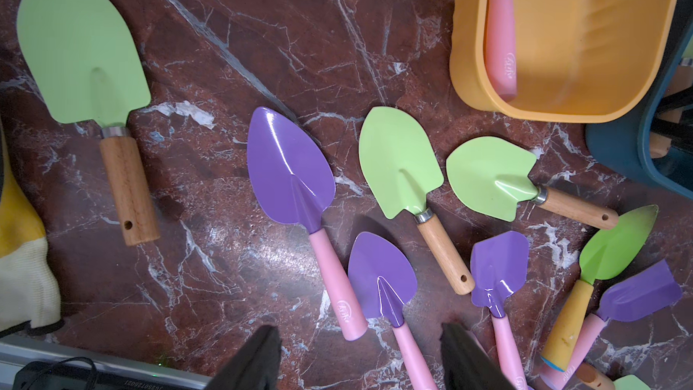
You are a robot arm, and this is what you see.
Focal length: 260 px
Q1. Should someone behind the camera, looking the same way, grab the yellow tub at (593, 12) with their right or left hand if they want to reach across their body?
A1. left

Q2. To keep clear of the purple shovel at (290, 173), should the operator jog the gripper to the left or right, as seen in the camera image?
A2. right

Q3. Nudging the purple shovel sideways with fingers on its left side in the camera's view: away from the gripper or toward the gripper?
A3. toward the gripper

